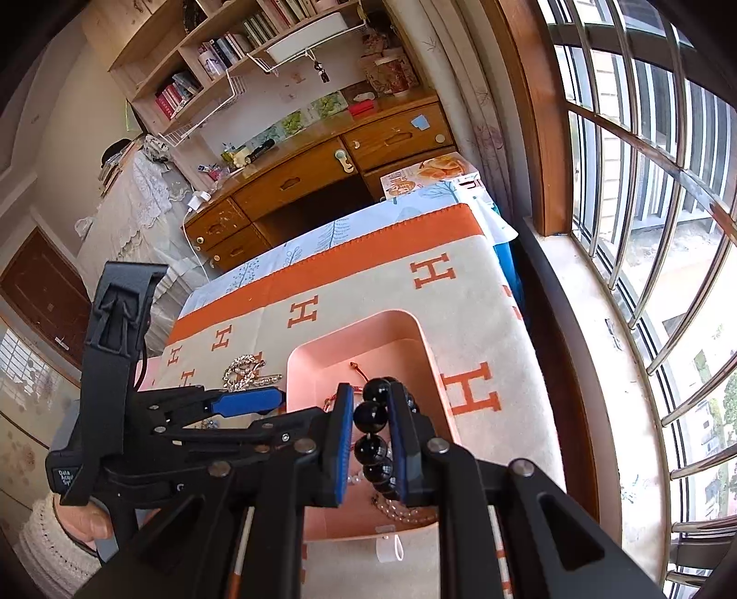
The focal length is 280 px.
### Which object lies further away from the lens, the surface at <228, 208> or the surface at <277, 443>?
the surface at <228, 208>

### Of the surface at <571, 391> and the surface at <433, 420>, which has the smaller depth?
the surface at <433, 420>

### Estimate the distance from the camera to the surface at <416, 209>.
15.9 in

